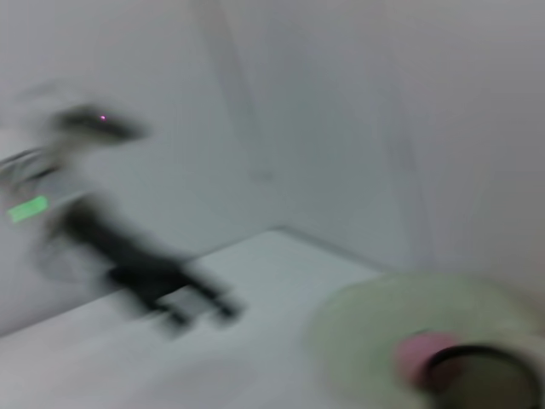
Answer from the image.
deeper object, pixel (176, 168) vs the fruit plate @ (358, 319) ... pixel (176, 168)
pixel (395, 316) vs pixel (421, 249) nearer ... pixel (395, 316)
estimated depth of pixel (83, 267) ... 87 cm
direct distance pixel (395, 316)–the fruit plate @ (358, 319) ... 5 cm
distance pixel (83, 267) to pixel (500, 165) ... 66 cm
